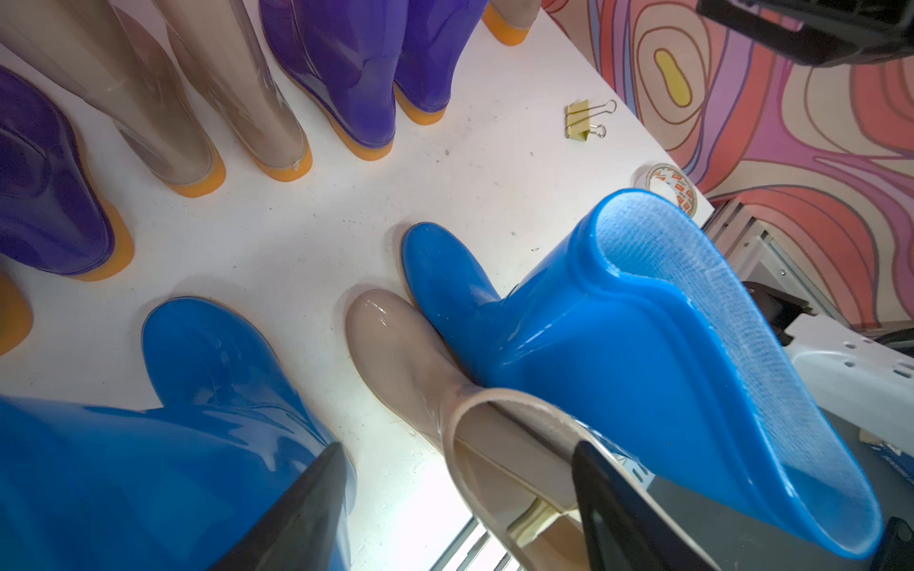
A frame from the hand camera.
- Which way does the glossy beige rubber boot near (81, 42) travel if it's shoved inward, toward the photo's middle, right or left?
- Right.
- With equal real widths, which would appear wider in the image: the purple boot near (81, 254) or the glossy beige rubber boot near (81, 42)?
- The glossy beige rubber boot.
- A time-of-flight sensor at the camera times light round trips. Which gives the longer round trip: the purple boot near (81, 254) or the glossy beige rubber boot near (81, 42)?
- The purple boot.
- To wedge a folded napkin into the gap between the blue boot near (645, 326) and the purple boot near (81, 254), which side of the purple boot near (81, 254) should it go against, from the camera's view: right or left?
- Right.
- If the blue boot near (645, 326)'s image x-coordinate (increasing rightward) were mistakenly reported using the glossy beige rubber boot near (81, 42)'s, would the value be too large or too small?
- Too small.
